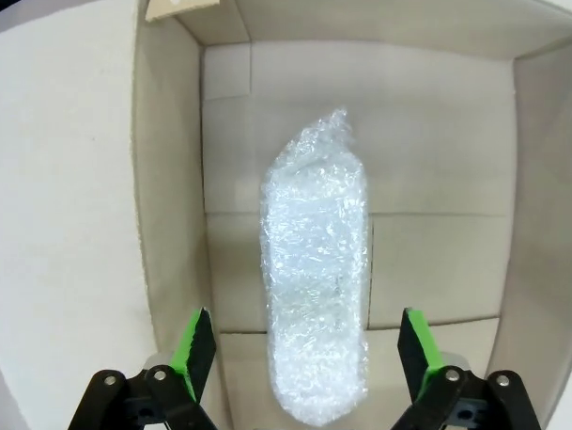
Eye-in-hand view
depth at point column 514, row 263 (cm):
24
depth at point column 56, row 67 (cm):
12
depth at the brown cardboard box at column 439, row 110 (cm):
23
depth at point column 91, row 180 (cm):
13
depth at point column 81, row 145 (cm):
13
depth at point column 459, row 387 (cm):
9
